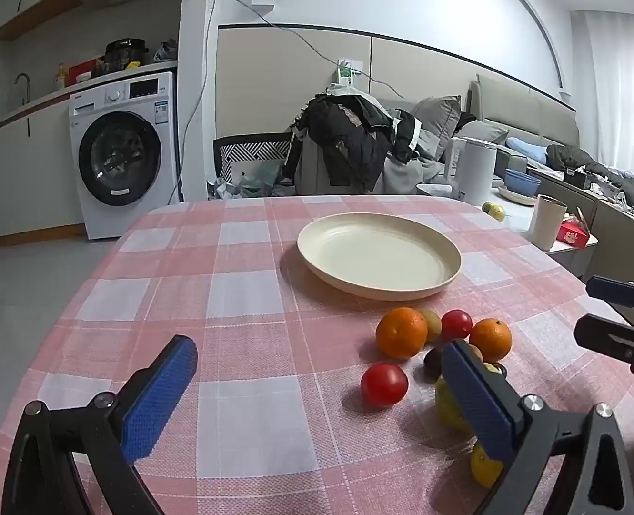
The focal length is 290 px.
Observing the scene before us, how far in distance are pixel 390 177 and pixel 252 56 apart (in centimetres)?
122.4

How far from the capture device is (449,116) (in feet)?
4.694

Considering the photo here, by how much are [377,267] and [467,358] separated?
0.256 m

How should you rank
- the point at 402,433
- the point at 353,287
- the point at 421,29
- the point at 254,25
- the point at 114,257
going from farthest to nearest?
1. the point at 421,29
2. the point at 254,25
3. the point at 114,257
4. the point at 353,287
5. the point at 402,433

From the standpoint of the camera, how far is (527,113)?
76.56 inches

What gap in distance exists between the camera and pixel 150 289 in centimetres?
28.5

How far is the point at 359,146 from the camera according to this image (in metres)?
1.142

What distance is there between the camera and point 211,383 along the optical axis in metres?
0.193

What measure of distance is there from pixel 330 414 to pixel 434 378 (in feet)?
0.284

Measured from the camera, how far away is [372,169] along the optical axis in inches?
48.03

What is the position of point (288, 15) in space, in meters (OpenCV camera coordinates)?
(-0.194, -1.598, 1.448)

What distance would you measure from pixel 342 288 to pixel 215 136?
1.782 meters

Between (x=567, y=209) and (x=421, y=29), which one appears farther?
(x=421, y=29)

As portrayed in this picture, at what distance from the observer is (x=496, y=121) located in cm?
189.0

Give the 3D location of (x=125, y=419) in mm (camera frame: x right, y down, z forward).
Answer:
(-50, 42, 55)

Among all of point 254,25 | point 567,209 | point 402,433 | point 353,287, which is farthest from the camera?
point 254,25

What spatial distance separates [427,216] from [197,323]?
0.429 m

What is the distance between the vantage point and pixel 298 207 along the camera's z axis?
52.2 cm

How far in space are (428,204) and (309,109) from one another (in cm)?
89.6

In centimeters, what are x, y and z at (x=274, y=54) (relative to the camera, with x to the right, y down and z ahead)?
(-27.8, -131.2, 155.6)

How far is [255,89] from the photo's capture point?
1.654 metres

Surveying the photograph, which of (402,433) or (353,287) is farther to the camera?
(353,287)

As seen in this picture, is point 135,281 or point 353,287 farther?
point 135,281
